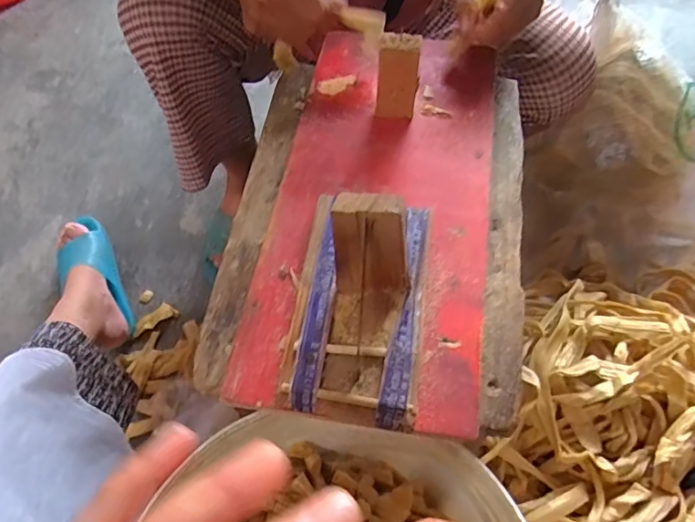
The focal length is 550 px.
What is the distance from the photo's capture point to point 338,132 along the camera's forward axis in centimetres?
48.0

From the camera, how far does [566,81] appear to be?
66.1cm

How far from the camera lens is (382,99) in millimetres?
470

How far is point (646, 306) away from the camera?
2.552 ft

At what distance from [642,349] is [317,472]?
46.2cm

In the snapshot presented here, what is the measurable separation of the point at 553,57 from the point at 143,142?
2.507ft

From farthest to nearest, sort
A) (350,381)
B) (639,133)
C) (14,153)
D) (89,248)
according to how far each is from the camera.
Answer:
(14,153), (89,248), (639,133), (350,381)

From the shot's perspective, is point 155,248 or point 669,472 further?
point 155,248

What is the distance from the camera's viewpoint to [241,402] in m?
0.358

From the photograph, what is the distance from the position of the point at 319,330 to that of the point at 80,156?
90.5 centimetres

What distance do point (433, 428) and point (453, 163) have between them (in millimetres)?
220

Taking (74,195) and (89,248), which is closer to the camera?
(89,248)

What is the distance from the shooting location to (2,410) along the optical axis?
48.7cm

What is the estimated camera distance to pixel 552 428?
0.671 m

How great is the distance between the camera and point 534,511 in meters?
0.647

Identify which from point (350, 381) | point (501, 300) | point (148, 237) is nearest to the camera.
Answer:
point (350, 381)

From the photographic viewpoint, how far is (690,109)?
0.762 metres

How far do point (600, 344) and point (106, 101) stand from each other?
1042 millimetres

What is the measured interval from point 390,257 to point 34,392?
1.290ft

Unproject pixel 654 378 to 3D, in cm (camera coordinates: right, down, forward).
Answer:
(38.0, 14.5, 68.2)

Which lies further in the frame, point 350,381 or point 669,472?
point 669,472

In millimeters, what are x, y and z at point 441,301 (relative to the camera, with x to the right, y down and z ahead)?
(68, 29, 394)

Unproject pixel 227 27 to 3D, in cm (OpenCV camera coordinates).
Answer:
(-14.4, -28.0, 66.1)
